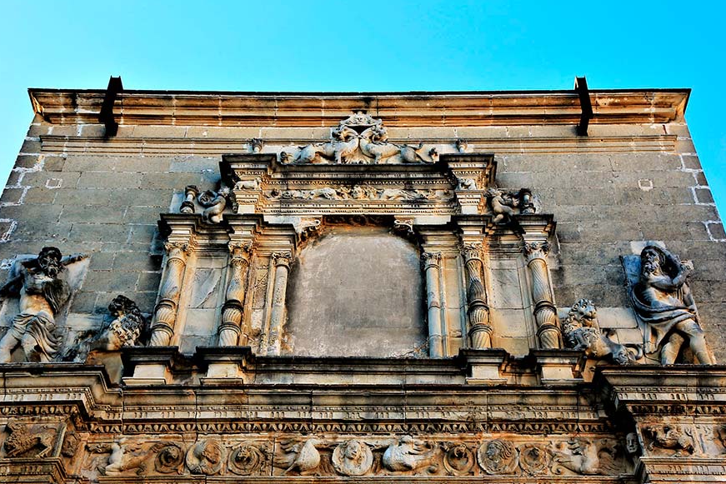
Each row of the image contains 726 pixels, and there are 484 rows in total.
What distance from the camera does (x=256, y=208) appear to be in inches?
395

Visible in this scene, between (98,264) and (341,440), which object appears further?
(98,264)

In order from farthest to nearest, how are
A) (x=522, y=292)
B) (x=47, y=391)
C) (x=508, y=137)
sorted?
1. (x=508, y=137)
2. (x=522, y=292)
3. (x=47, y=391)

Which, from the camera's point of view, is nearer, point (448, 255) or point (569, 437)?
point (569, 437)

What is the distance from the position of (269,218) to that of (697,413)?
4728 mm

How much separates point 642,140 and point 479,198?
7.91ft

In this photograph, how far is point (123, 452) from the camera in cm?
763

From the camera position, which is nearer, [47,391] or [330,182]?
[47,391]

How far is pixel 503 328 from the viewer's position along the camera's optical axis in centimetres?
890

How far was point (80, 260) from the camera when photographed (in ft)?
31.7

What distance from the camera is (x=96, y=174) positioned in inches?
423

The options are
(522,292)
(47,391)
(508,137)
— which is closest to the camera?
(47,391)

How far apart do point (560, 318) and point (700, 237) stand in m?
2.05

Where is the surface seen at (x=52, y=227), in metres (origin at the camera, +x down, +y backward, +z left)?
(-0.15, -10.06, 3.36)

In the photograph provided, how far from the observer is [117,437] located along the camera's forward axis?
7.75 meters

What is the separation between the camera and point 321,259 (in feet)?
32.0

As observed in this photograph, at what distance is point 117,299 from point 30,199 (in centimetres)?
222

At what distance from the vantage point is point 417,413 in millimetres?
7798

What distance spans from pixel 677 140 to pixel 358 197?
395cm

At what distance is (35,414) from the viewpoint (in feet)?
24.9

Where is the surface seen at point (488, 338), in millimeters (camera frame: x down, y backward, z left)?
(886, -8548, -1146)

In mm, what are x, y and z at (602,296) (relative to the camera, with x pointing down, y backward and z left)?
(539, -9275, -2380)

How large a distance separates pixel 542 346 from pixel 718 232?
8.88ft
